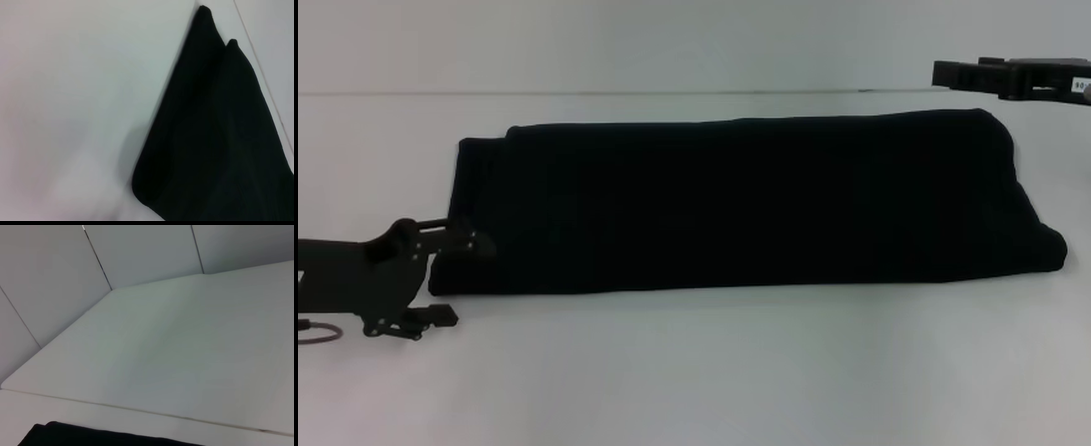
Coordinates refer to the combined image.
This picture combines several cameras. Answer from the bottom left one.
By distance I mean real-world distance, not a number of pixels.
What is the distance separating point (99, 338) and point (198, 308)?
0.290m

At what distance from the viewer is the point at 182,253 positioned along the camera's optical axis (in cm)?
91.1

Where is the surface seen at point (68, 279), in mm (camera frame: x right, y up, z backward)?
(-289, 199, -992)

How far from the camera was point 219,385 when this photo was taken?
45.6 cm

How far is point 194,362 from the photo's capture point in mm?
535

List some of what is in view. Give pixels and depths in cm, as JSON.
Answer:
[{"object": "table", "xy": [183, 354], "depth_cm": 57.1}, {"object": "shirt", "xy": [91, 436], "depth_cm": 46.4}]

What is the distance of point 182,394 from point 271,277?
1.431ft

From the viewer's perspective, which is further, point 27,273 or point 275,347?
point 27,273

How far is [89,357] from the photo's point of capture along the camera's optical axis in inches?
28.29

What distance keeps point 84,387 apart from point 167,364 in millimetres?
190

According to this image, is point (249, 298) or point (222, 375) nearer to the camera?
point (222, 375)

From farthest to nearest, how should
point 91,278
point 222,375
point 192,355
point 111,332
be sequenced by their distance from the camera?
point 91,278 > point 111,332 > point 192,355 > point 222,375

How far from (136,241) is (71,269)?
0.255 m

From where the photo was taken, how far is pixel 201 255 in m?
0.885

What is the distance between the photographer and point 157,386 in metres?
0.512

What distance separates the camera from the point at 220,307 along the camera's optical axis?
2.238ft

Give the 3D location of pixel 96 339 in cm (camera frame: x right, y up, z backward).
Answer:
(-15.3, -0.9, -79.9)

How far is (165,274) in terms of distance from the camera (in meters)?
0.994
